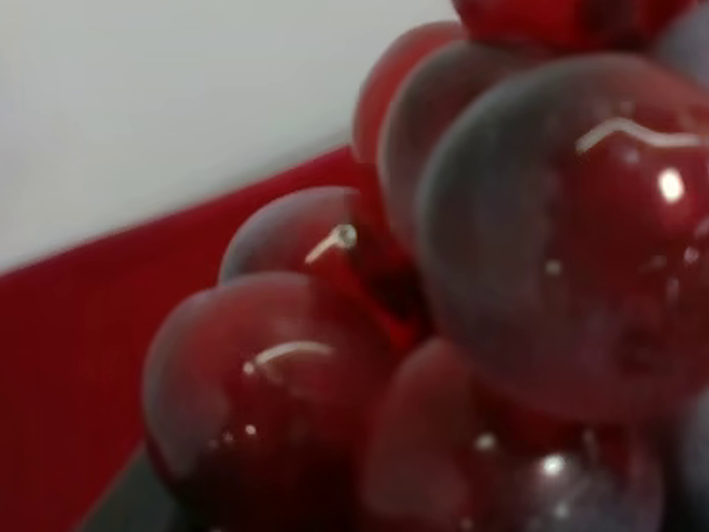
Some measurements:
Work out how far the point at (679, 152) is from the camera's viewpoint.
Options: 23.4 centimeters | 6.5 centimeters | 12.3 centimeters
6.5 centimeters
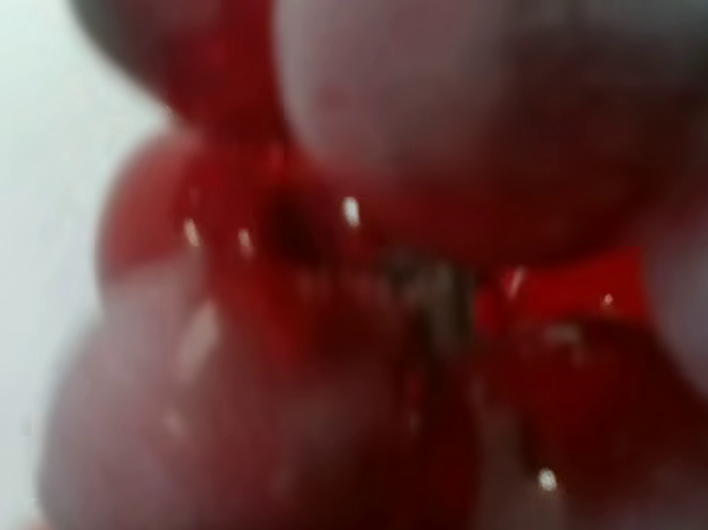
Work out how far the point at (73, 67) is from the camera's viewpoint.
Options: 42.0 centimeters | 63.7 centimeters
63.7 centimeters
